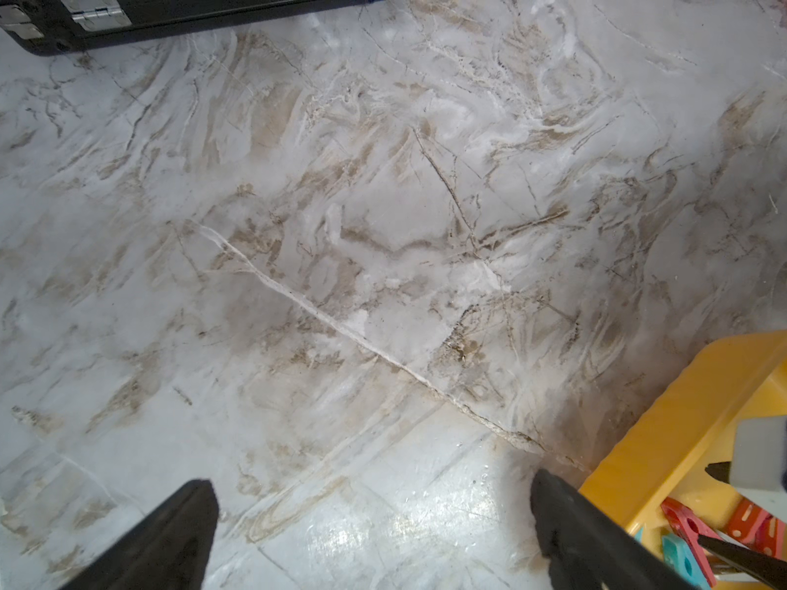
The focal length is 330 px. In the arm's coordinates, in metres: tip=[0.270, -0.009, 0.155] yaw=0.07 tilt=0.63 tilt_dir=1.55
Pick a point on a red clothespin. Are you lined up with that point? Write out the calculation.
Red clothespin: at (686, 523)
Going straight down, the gripper lands at: (362, 415)
Gap right in the picture ≈ 0.224 m
Gap up in the picture ≈ -0.068 m
Picture right, in the arm's axes = (cos(yaw), sin(yaw)) = (cos(0.07), sin(0.07)) = (0.998, 0.070)
Picture up, in the arm's axes = (-sin(yaw), cos(yaw)) = (-0.070, 0.998)
Move = gap right · picture right + gap up · picture up = 0.224 · (0.998, 0.070) + (-0.068) · (-0.070, 0.998) = (0.228, -0.052) m
New position = tip + move = (0.270, -0.009) + (0.228, -0.052) = (0.498, -0.061) m
Distance to move = √(0.228² + (-0.052)²) = 0.234 m
Lined up (within 0.02 m)? 0.234 ≥ 0.02, so no
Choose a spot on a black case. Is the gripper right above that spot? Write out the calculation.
Black case: at (40, 23)
Going straight down, the gripper lands at: (362, 415)
Gap right in the picture ≈ -0.215 m
Gap up in the picture ≈ 0.245 m
Picture right, in the arm's axes = (cos(yaw), sin(yaw)) = (cos(0.07), sin(0.07)) = (0.998, 0.070)
Picture up, in the arm's axes = (-sin(yaw), cos(yaw)) = (-0.070, 0.998)
Move = gap right · picture right + gap up · picture up = -0.215 · (0.998, 0.070) + 0.245 · (-0.070, 0.998) = (-0.232, 0.229) m
New position = tip + move = (0.270, -0.009) + (-0.232, 0.229) = (0.038, 0.220) m
Distance to move = √((-0.232)² + 0.229²) = 0.326 m
Lined up (within 0.02 m)? 0.326 ≥ 0.02, so no
